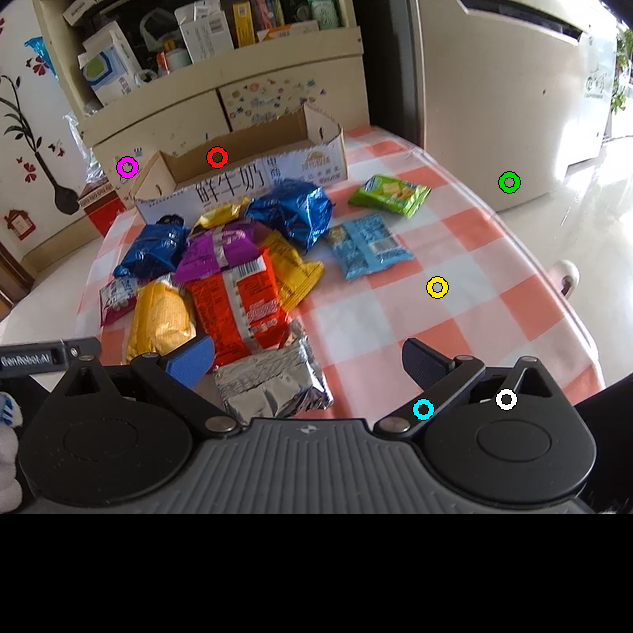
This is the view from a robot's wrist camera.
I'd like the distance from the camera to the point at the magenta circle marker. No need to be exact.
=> 46 cm
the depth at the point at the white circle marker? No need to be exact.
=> 6 cm
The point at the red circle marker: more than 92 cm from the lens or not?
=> nope
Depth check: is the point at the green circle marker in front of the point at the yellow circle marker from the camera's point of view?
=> nope
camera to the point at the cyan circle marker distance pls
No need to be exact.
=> 6 cm
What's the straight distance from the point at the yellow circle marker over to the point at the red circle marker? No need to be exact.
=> 44 cm
